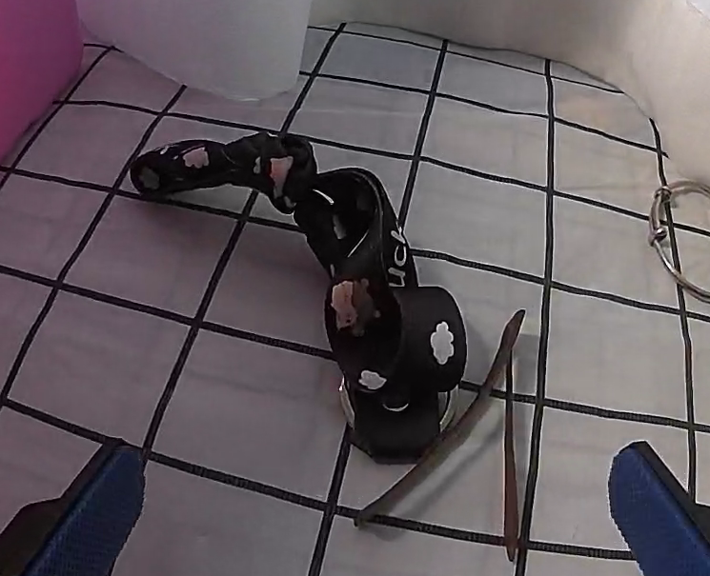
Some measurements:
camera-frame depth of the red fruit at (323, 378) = No red fruit in view.
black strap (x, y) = (338, 271)
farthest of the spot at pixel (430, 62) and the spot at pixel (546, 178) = The spot at pixel (430, 62).
